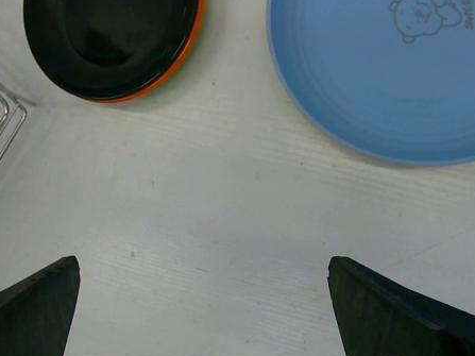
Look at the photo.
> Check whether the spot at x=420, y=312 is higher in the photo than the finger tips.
No.
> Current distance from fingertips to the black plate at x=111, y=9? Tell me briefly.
Estimated at 262 mm.
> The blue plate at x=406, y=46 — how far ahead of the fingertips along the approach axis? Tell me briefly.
Around 172 mm to go.
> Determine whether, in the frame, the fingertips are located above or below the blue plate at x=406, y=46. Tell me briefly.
In the frame, the fingertips are below the blue plate at x=406, y=46.
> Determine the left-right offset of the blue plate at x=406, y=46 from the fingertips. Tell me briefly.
For the blue plate at x=406, y=46: 133 mm right.
